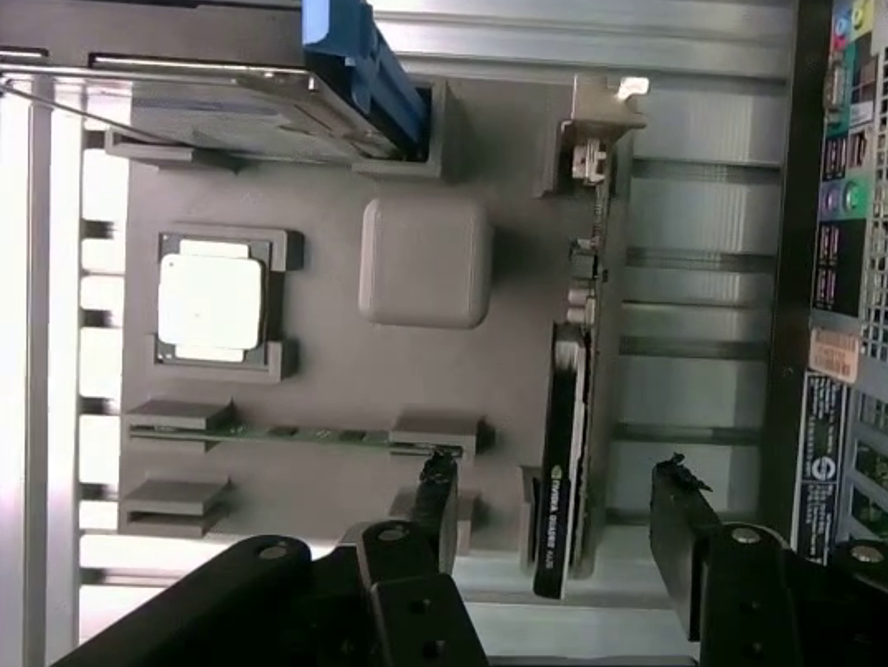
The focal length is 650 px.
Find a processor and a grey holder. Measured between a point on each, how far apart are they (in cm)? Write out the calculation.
Processor: at (213, 299), depth ~ 26.9 cm
Grey holder: at (428, 261), depth ~ 14.5 cm
Gap in the image plane ~ 10.9 cm
Depth gap = 26.9 - 14.5 = 12.4 cm
Straight-line distance = sqrt(gap in the image plane**2 + depth gap**2) = sqrt(10.9**2 + 12.4**2) = 16.5 cm
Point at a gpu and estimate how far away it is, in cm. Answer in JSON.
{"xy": [565, 420], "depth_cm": 21.4}
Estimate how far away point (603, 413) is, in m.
0.294
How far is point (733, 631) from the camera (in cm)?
7.6
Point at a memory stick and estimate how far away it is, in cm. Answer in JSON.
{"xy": [279, 433], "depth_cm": 26.9}
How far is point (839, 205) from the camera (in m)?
0.258
